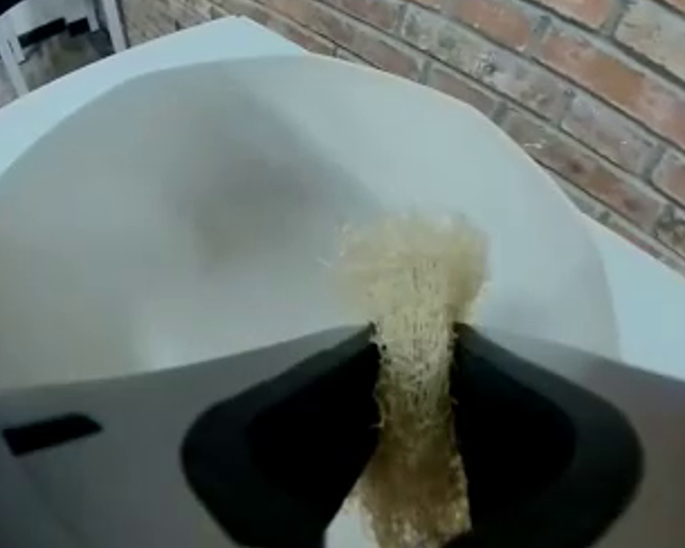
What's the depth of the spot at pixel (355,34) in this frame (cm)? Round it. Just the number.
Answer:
43
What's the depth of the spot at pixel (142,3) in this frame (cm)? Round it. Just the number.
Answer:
96
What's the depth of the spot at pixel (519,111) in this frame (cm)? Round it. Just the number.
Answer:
34
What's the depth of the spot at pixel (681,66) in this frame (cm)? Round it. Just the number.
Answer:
18
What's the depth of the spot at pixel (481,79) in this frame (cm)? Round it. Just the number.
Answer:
35
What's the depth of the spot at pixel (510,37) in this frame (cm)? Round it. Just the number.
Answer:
28
